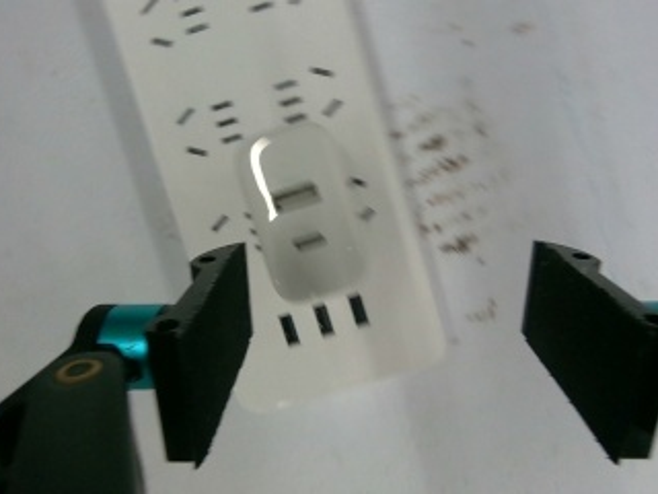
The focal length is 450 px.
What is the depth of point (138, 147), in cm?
19.7
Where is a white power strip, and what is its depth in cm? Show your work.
Pixel: (249, 68)
Edges: (172, 211), (391, 145)
Size in the image = sqrt((391 - 172)^2 + (211 - 145)^2) = 229 px
True size: about 8.7 cm
Distance from the camera = focal length * true size / size in the image = 450 * 8.7 / 229 = 17.1 cm
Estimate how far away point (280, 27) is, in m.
0.163
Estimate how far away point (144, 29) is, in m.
0.165
